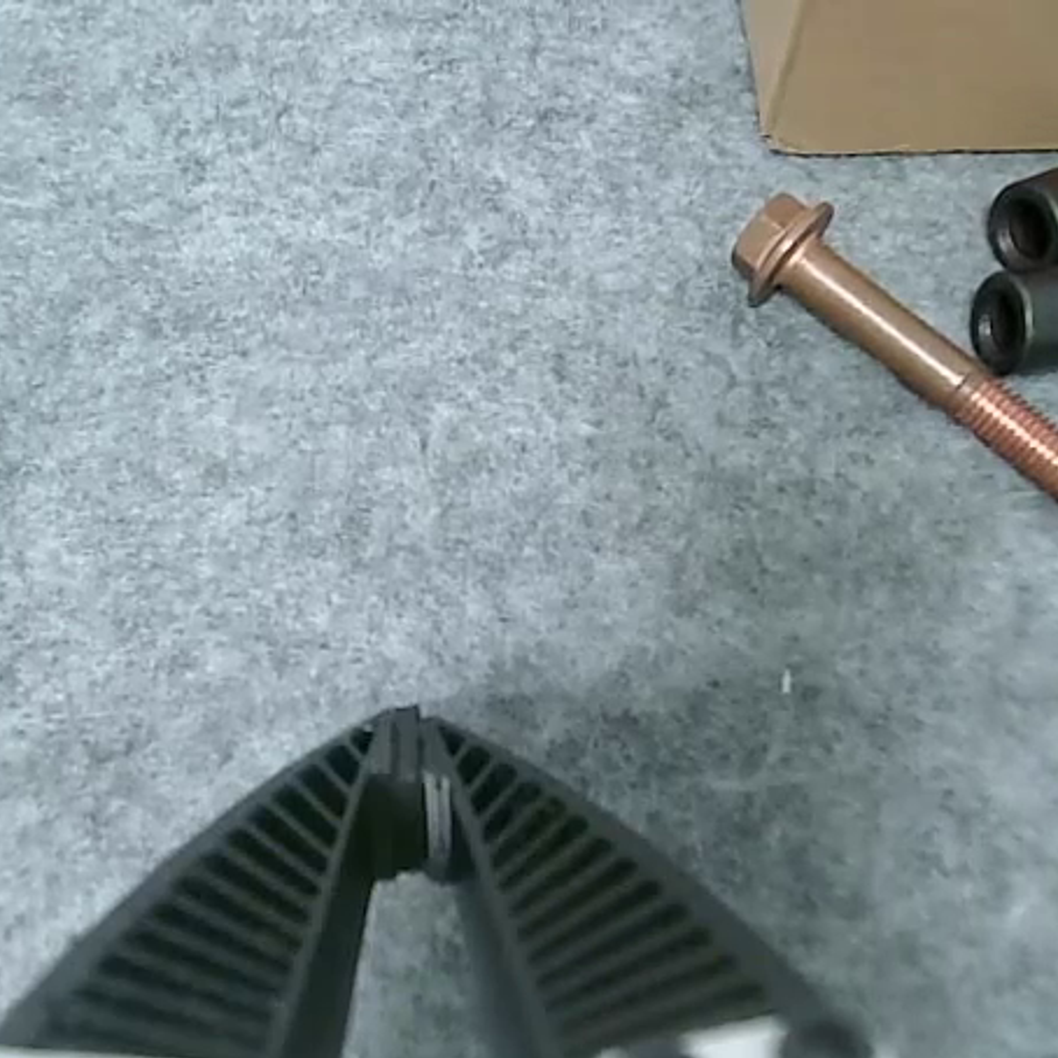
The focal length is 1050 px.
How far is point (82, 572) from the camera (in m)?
0.17
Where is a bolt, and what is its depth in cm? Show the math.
Location: (921, 353)
Edges: (753, 219), (1051, 498)
Apparent size = sqrt((1051 - 753)**2 + (498 - 219)**2) = 408 px
Real size ~ 6.9 cm
Depth = focal length * real size / apparent size = 1050 * 6.9 / 408 = 17.8 cm
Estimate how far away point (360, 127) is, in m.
0.21
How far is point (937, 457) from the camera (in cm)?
18.1
